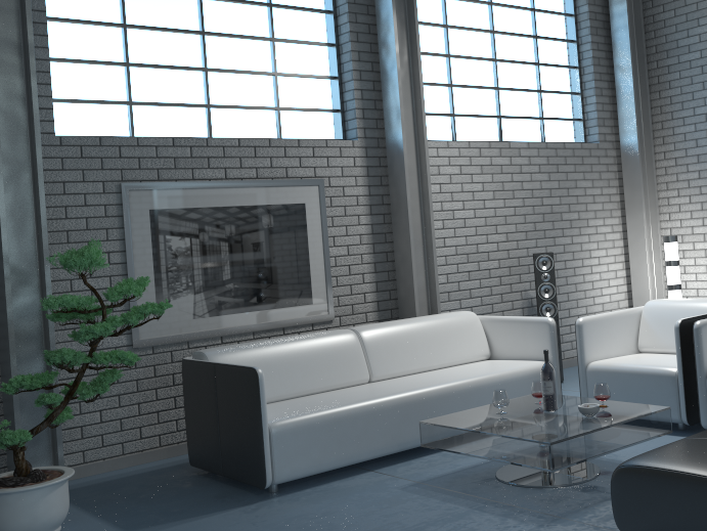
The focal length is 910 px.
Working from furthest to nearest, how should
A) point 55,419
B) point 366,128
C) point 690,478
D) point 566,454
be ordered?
point 366,128, point 55,419, point 566,454, point 690,478

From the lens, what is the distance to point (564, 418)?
14.6 ft

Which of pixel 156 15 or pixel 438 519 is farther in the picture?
pixel 156 15

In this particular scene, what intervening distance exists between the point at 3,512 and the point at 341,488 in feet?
5.16

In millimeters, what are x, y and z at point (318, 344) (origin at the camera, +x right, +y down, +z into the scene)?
(-208, 477, 5562)

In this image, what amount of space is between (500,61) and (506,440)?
4.25 meters

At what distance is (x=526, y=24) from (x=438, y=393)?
420 centimetres

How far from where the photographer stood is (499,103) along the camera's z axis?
783cm

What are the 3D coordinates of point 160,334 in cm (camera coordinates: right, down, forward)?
(-120, 42, 575)

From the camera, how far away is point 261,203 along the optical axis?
619cm

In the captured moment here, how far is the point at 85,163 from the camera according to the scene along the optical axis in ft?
18.1

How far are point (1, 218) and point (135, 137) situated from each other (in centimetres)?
118

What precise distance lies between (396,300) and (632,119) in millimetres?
3087

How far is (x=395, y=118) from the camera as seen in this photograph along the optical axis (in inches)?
260

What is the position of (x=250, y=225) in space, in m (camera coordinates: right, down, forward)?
(-0.69, -0.27, 6.14)

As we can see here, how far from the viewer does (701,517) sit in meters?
3.16

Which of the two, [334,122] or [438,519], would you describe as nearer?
[438,519]

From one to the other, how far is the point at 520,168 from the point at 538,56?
1189mm

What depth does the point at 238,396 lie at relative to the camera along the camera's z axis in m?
4.74

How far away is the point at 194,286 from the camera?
589 cm

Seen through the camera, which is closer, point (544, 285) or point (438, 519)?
point (438, 519)

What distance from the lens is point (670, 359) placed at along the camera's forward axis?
550 cm

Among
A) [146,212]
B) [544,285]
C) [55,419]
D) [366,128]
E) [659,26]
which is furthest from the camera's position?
[659,26]
